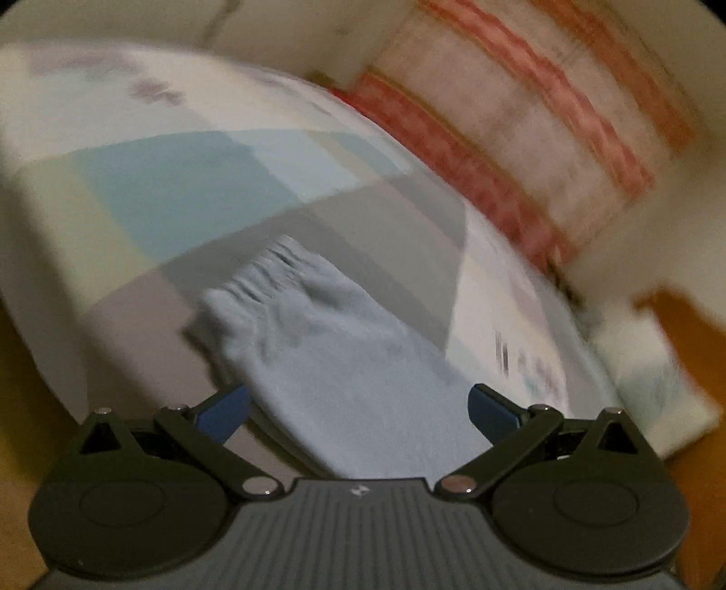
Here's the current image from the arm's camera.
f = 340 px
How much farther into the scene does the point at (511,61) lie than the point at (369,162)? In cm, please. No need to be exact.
108
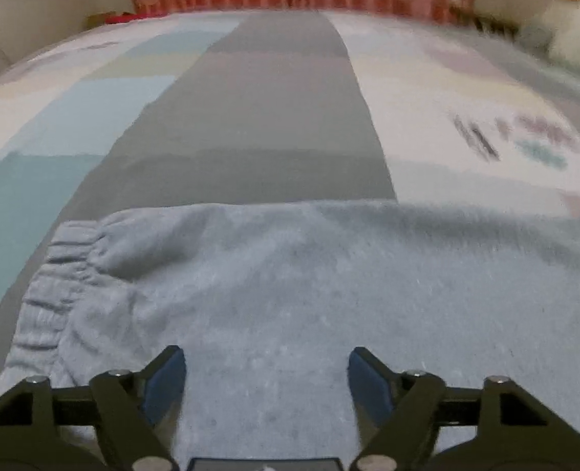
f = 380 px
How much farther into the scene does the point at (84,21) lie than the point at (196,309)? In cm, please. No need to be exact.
163
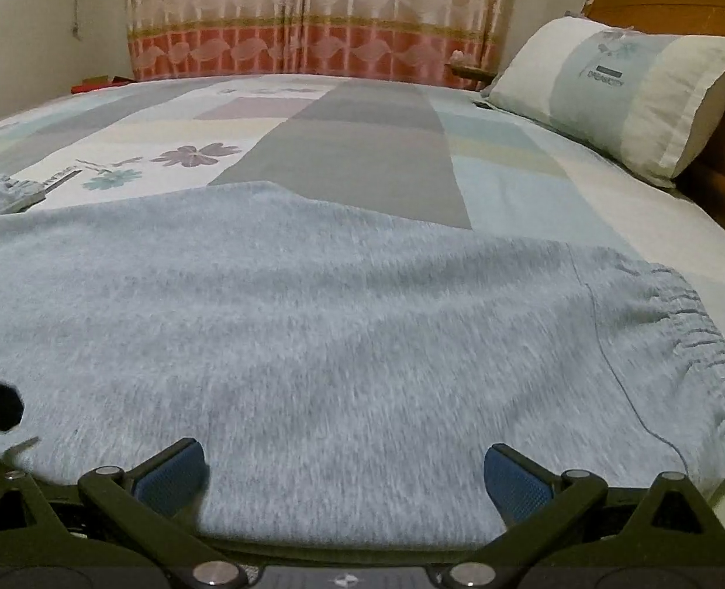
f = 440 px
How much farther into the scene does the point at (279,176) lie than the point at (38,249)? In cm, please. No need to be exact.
15
